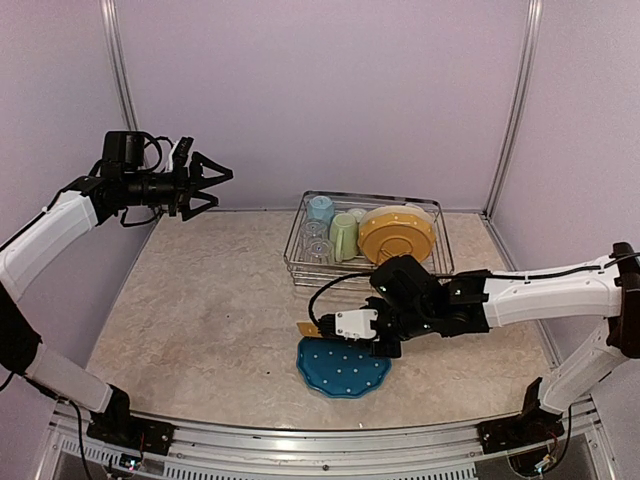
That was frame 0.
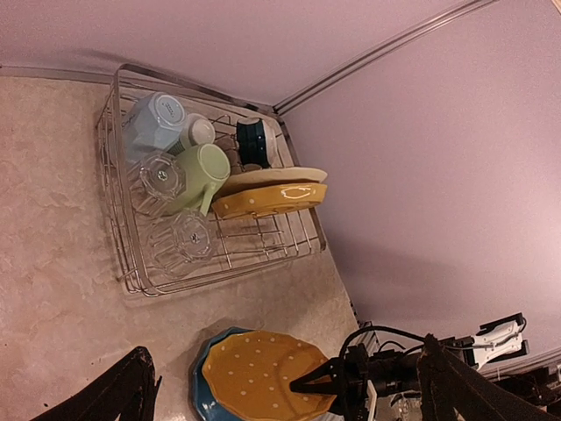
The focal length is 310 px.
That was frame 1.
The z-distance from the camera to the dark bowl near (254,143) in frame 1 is 55.3 cm.
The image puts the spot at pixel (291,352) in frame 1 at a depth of 42.8 cm.
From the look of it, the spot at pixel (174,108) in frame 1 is 36.7 cm from the camera.
